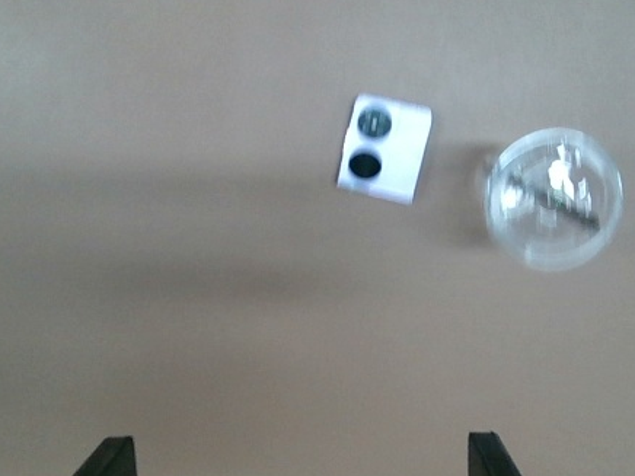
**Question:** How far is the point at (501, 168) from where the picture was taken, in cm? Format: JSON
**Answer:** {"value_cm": 42.3}

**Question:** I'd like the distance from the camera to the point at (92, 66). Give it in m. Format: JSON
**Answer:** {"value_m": 0.553}

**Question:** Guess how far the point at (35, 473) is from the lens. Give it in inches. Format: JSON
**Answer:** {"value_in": 26.0}

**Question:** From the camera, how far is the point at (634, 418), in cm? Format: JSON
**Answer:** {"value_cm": 57.3}

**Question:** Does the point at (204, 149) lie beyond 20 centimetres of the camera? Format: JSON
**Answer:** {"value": true}

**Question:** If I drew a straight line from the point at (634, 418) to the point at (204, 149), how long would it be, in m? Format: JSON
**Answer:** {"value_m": 0.522}

